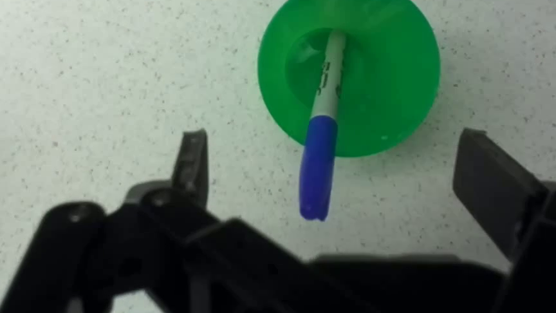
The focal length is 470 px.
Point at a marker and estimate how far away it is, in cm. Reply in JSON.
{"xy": [318, 165], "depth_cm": 18.3}
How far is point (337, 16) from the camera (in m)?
0.248
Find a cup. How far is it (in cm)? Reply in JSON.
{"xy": [398, 70], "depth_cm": 23.8}
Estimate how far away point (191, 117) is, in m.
0.288
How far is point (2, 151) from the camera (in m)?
0.296
